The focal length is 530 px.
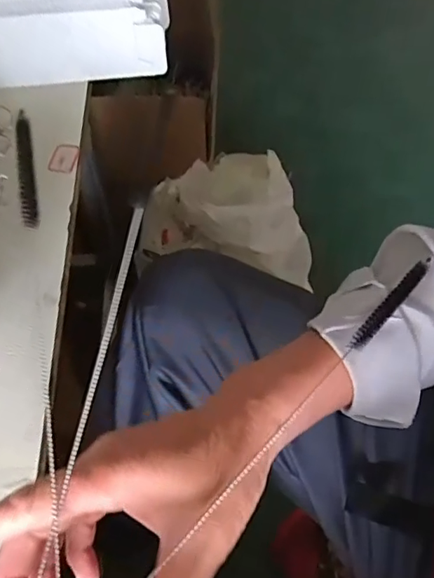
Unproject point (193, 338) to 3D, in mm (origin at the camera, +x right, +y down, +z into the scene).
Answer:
(-22, 46, 483)

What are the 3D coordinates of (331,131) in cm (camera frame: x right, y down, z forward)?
(37.9, -51.8, 173.7)

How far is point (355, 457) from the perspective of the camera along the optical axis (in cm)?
42.0

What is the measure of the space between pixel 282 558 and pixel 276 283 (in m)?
0.515

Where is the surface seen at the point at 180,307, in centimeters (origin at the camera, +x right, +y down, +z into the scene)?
(-3.3, 1.7, 48.6)

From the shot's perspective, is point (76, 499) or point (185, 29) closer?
point (76, 499)

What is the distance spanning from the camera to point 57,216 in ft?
1.560

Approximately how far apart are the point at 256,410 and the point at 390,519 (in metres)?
0.182

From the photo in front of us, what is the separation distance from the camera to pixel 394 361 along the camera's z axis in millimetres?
316

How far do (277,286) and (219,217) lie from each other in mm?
229

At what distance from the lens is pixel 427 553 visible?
1.113 ft

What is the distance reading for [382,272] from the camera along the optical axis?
0.393 meters

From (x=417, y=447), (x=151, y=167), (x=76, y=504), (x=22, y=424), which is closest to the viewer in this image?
(x=76, y=504)

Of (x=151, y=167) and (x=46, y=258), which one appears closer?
(x=46, y=258)

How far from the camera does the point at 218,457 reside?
26.1cm

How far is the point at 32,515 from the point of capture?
23.7cm

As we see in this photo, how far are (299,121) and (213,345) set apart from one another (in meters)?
1.438

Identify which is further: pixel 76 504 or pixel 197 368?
pixel 197 368

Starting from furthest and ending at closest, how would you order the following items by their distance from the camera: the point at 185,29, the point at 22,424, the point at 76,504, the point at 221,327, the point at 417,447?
the point at 185,29 > the point at 221,327 > the point at 417,447 > the point at 22,424 > the point at 76,504

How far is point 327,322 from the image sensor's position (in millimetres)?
324

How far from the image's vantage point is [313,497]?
1.473 feet

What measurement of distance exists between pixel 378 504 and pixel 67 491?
258 millimetres

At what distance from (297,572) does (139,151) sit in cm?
84.1
